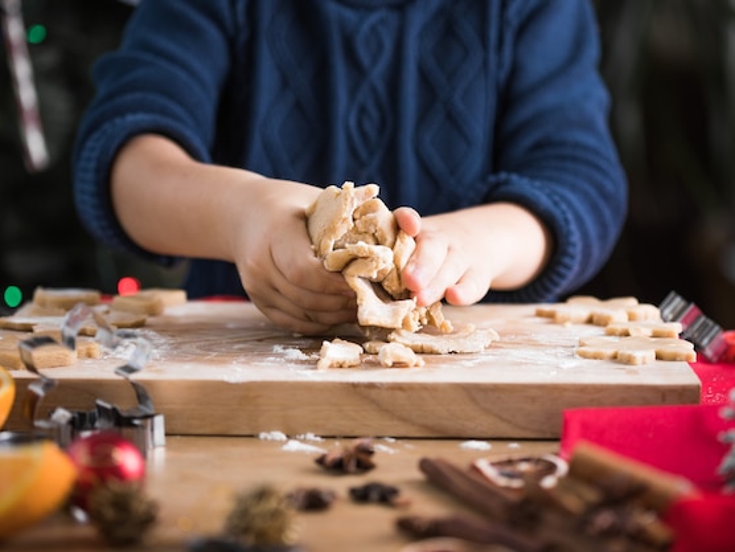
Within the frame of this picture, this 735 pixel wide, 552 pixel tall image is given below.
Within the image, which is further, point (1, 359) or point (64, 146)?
point (64, 146)

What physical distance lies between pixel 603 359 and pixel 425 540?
1.42 feet

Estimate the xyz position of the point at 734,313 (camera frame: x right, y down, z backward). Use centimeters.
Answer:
(104, 11, -297)

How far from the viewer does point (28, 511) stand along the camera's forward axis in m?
0.64

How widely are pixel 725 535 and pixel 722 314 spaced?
2.58 m

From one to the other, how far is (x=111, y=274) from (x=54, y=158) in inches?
12.7

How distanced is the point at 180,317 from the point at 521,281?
1.60ft

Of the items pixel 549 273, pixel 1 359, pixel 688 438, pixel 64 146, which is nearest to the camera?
pixel 688 438

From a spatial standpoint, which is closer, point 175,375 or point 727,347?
point 175,375

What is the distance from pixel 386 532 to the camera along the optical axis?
2.16ft

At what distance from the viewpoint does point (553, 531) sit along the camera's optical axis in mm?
620

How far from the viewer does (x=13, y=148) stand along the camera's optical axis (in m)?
2.57

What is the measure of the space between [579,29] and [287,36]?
48 centimetres

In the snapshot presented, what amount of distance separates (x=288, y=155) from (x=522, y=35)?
0.42 m

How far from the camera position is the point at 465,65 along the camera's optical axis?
165 cm

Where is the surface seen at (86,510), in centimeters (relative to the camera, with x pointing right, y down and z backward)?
(-18, 15, -68)

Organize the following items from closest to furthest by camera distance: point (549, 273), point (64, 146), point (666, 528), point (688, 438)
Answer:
1. point (666, 528)
2. point (688, 438)
3. point (549, 273)
4. point (64, 146)

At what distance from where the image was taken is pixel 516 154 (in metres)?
1.62

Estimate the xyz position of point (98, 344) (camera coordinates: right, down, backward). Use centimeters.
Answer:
(-26, 7, -103)

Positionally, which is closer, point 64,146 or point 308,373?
point 308,373

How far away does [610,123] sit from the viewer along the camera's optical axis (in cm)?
287

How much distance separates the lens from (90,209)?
59.4 inches

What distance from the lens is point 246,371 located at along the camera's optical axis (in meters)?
0.95
